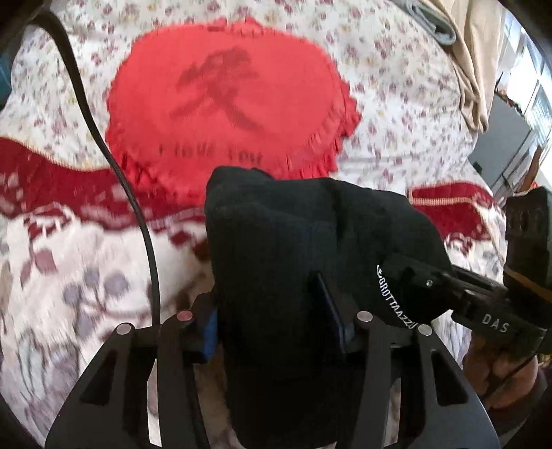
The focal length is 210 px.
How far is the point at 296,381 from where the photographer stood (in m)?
0.09

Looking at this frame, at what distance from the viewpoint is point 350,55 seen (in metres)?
0.34

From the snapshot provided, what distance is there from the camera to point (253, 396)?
0.274 ft

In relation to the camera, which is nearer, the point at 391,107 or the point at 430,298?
the point at 430,298

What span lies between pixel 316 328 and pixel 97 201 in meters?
0.27

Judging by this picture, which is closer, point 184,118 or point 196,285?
point 196,285

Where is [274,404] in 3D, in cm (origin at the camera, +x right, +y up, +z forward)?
(0.1, -9.0, 8.0)

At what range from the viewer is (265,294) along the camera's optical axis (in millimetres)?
105

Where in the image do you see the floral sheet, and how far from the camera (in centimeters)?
(397, 104), 43.6 centimeters

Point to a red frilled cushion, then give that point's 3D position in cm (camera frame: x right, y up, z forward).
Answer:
(224, 104), at (-6.0, 15.1, 22.7)

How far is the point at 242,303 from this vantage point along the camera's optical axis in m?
0.10

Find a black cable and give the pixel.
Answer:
(104, 145)

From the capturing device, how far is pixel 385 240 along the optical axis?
0.435 feet

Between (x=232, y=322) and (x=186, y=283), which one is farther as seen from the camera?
(x=186, y=283)

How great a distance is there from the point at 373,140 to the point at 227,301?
465mm

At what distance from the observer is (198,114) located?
22.1 cm

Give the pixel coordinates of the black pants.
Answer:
[293,242]

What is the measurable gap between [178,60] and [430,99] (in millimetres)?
671

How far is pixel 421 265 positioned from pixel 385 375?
99 millimetres

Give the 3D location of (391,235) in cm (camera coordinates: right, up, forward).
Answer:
(8.3, -0.6, 13.3)

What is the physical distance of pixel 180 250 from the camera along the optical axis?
0.650ft
